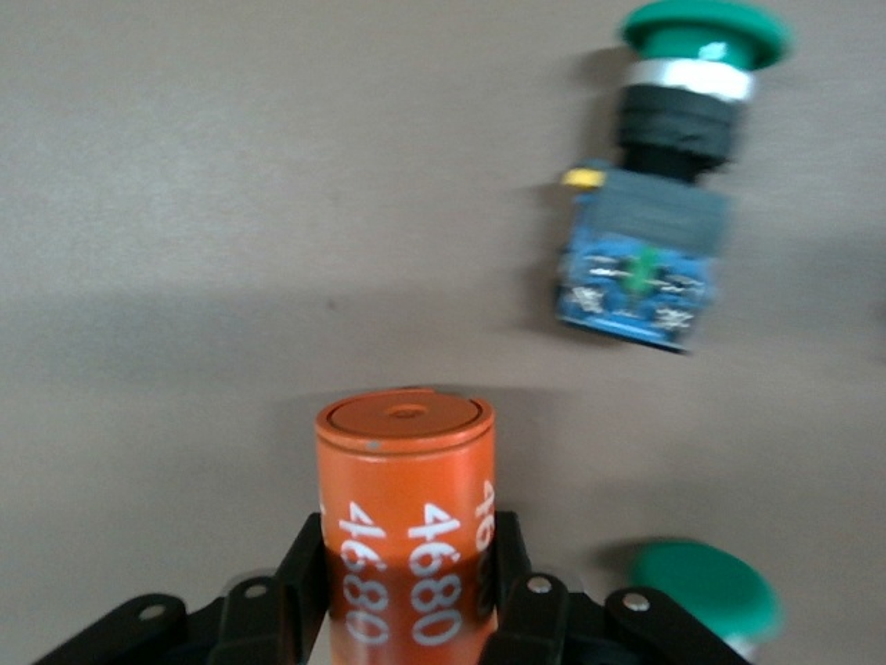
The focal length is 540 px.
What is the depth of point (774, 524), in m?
0.168
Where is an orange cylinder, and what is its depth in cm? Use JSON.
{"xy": [404, 456], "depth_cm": 11.5}
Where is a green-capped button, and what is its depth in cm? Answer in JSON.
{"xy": [739, 35], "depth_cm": 11.9}
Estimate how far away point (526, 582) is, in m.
0.116
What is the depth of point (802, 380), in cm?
16.0
